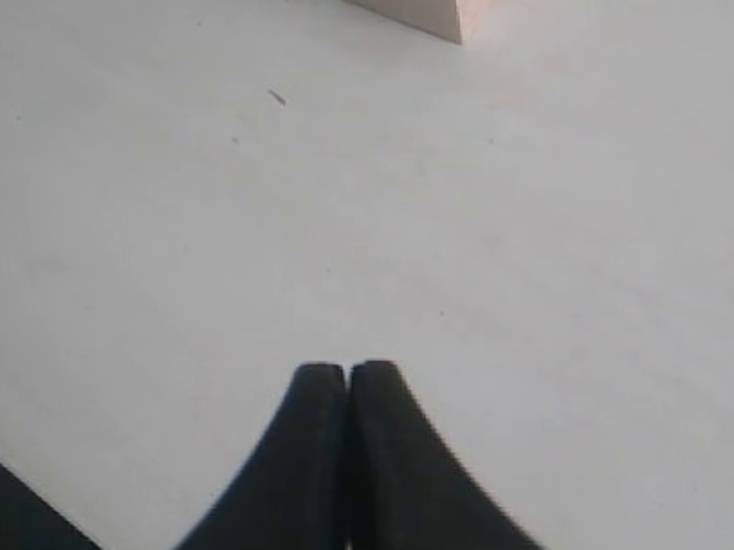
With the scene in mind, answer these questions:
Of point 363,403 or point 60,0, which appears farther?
point 60,0

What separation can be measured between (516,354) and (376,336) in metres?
0.060

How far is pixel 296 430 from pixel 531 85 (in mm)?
356

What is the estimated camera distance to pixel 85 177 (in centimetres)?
45.8

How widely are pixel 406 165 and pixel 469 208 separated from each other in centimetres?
3.9

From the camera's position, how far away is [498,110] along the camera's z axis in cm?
42.4

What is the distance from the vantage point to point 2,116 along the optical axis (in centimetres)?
48.8

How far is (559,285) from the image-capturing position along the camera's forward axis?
38.2 cm

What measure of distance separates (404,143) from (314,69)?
70 mm

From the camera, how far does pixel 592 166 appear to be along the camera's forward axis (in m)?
0.401

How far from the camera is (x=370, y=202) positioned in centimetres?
41.7

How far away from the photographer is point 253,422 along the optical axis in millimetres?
384

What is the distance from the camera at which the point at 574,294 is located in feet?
1.243

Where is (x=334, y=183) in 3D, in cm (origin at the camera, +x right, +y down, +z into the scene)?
(-1.6, -4.4, 42.6)

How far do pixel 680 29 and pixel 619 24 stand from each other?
2.8cm

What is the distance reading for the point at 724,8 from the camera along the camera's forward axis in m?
0.422

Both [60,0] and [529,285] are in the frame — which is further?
[60,0]

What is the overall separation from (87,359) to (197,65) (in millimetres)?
169

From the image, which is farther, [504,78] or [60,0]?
[60,0]

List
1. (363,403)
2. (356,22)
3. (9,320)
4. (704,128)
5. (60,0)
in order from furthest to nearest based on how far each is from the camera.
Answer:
(60,0) > (356,22) > (9,320) > (704,128) > (363,403)

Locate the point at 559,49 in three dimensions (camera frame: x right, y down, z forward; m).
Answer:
(0.095, -0.110, 0.431)

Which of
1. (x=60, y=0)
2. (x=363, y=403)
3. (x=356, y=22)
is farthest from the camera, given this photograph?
(x=60, y=0)

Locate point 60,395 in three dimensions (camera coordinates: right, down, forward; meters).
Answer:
(-0.139, 0.054, 0.409)
